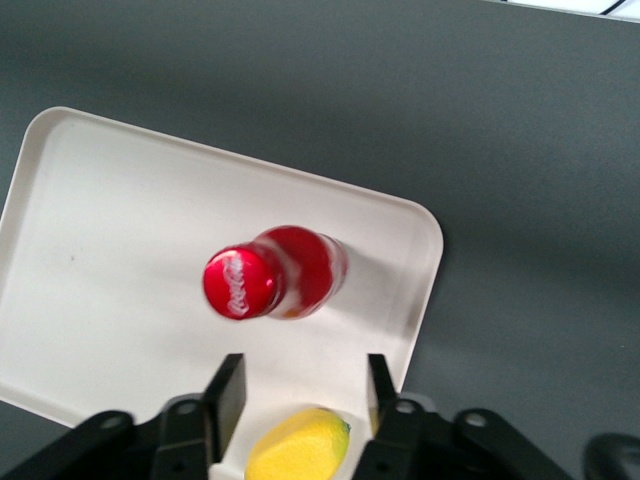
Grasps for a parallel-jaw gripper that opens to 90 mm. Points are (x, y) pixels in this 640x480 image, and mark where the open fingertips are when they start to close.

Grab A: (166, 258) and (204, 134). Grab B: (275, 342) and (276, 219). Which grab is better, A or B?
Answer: B

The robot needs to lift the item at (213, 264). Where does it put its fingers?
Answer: [[266, 219], [289, 338]]

